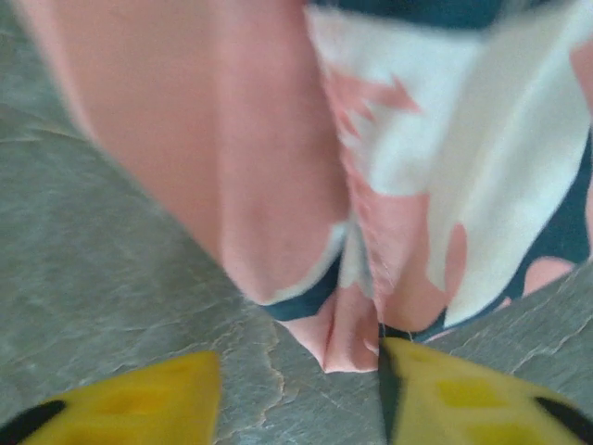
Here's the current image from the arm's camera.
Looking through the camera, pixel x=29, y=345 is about 11.8 cm away.
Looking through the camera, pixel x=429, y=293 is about 9.1 cm away.
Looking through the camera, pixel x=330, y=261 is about 9.2 cm away.
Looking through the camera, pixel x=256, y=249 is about 9.5 cm away.
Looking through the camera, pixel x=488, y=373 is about 7.1 cm away.
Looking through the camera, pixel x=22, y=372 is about 12.1 cm away.
